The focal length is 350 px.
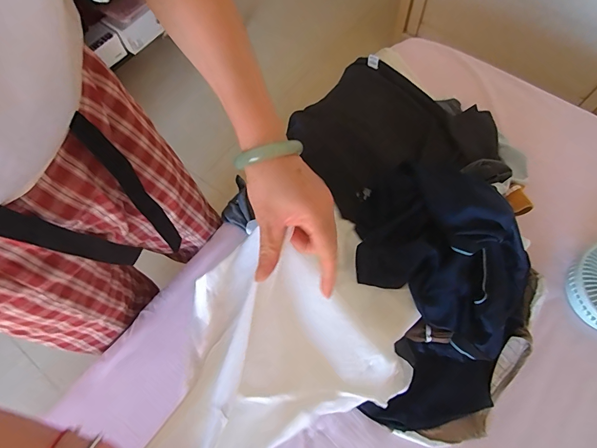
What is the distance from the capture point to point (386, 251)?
23.57 inches

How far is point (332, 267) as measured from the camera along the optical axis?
0.33 meters

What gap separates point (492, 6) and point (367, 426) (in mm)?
1396

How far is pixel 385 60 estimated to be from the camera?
0.94 metres

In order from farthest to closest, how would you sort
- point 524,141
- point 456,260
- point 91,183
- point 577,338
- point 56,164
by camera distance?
point 524,141 → point 577,338 → point 456,260 → point 91,183 → point 56,164

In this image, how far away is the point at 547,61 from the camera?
1233mm

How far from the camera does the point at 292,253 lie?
36.3 centimetres

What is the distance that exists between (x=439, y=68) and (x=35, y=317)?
103.5cm

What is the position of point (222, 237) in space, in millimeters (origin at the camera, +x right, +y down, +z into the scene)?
(-165, 29, 777)

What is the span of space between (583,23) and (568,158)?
62.4 centimetres

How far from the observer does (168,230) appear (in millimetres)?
564

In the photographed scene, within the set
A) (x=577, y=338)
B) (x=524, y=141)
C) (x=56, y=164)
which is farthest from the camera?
(x=524, y=141)

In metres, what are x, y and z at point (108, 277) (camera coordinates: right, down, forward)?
(-0.332, 0.093, 0.632)

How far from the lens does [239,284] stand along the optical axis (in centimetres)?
38.6

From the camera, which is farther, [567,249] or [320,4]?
[320,4]

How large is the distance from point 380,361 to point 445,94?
718 mm

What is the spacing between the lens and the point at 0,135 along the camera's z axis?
0.761 feet

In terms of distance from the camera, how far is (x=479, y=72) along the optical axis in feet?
3.02

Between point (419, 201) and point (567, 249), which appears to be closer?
point (419, 201)

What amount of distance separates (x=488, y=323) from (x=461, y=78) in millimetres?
671

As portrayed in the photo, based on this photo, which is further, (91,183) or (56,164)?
(91,183)

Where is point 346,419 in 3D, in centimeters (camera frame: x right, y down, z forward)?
(8.6, 34.8, 62.4)

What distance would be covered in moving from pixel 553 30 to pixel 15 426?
5.298 ft
